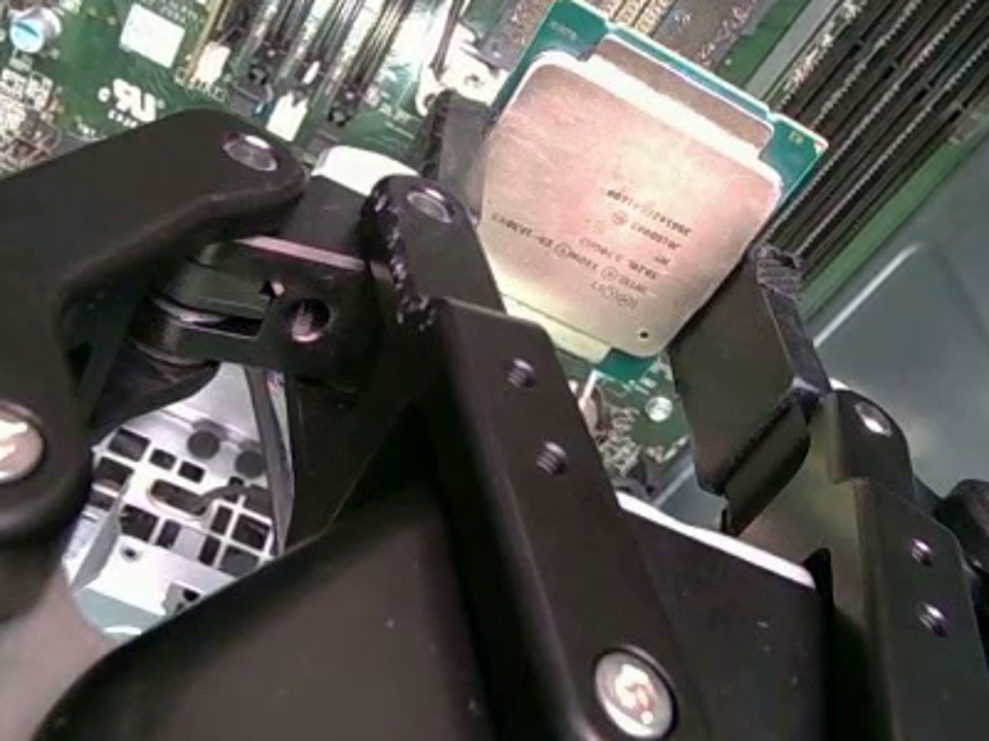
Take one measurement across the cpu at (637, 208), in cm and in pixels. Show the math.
Actual size: about 4.3 cm
Edge pixels: (487, 120), (735, 265)
Size in pixels = sqrt((735 - 487)^2 + (265 - 120)^2) = 287 px
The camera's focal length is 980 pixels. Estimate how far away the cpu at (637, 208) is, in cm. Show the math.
Distance from the camera = focal length * actual size / size in pixels = 980 * 4.3 / 287 = 14.7 cm
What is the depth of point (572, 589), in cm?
6.7
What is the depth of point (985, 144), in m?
0.24
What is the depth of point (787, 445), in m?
0.12
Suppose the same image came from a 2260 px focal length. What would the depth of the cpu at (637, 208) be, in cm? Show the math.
Distance from the camera = focal length * actual size / size in pixels = 2260 * 4.3 / 287 = 33.9 cm
